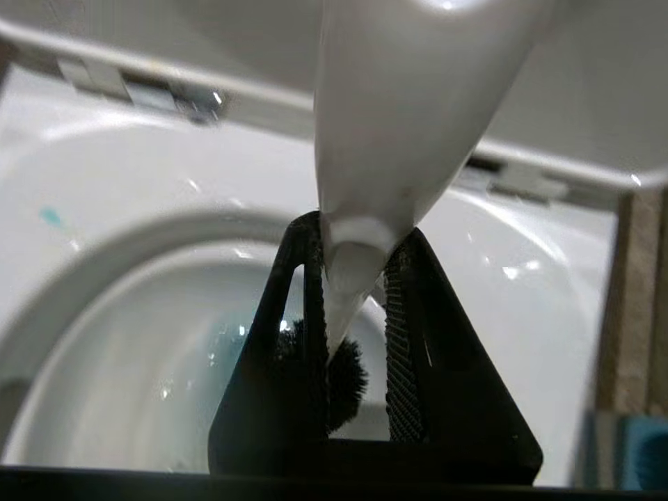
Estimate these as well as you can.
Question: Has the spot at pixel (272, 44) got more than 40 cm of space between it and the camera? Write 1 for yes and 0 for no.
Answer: 0

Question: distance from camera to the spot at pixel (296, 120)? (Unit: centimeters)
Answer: 26.0

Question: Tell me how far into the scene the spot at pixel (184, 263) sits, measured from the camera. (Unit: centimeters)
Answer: 31.8

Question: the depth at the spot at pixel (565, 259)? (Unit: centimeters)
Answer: 27.8

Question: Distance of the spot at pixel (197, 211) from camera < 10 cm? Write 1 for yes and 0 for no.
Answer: 0

